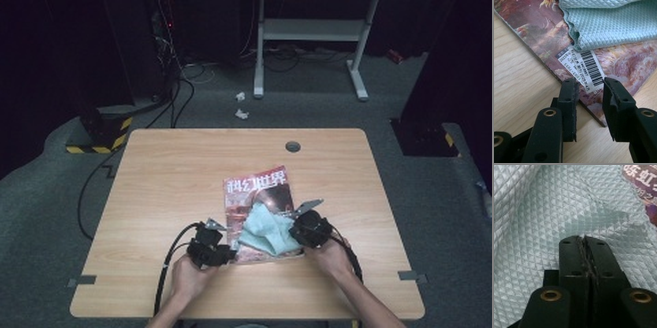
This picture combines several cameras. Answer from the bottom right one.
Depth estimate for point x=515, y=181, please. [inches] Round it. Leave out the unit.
4

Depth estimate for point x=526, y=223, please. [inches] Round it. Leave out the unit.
4

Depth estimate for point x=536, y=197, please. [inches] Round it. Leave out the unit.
4

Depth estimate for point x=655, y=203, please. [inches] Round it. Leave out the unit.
5

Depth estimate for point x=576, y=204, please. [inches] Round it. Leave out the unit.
4

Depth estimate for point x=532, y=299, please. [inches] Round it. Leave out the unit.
3

